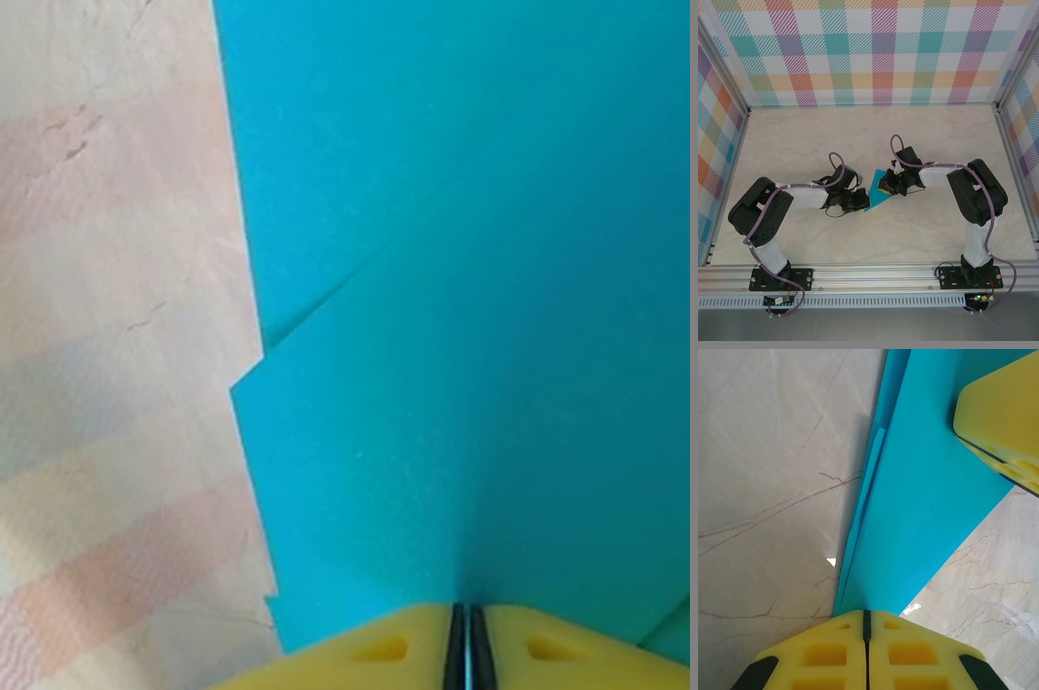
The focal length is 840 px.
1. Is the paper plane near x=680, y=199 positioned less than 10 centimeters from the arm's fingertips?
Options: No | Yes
Yes
